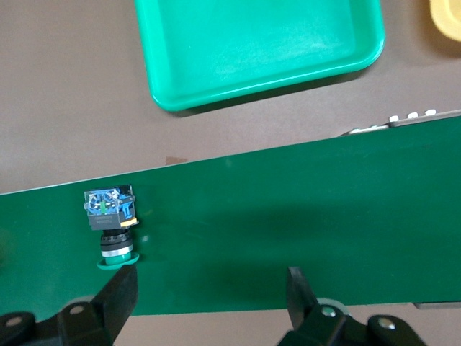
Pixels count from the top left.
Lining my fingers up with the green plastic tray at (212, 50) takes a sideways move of 1 cm to the left.
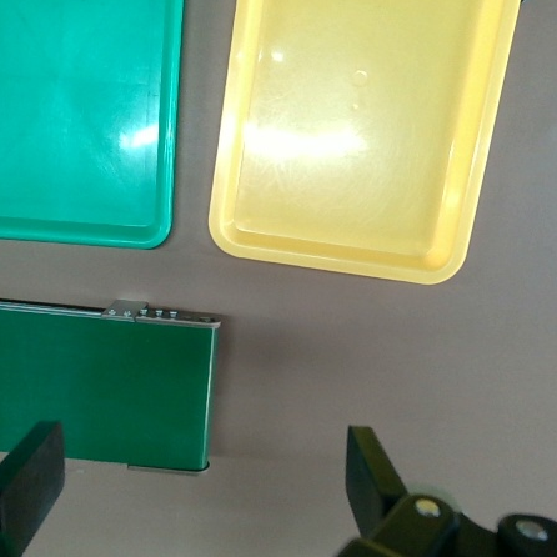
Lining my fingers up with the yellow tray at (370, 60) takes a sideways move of 14 cm to the right.
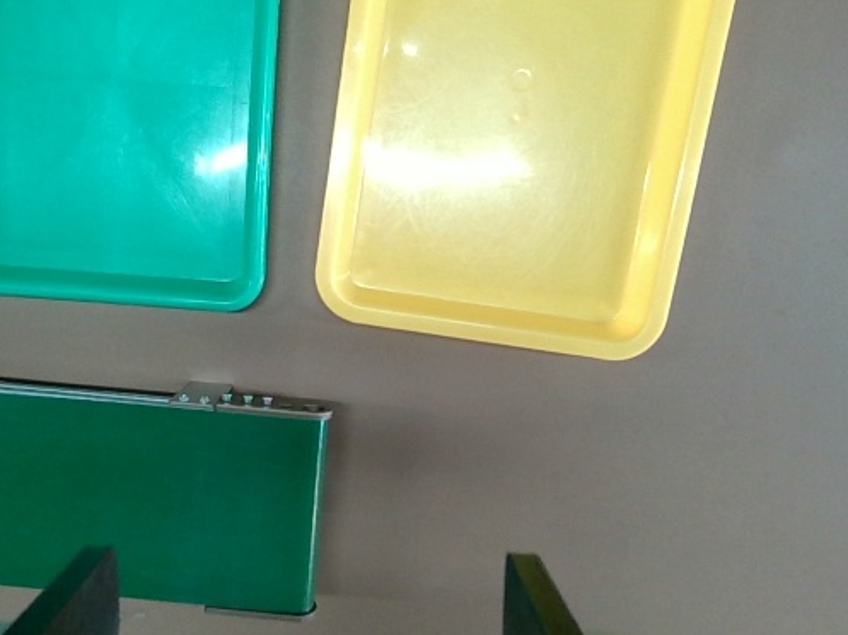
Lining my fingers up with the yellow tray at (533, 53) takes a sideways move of 14 cm to the right.
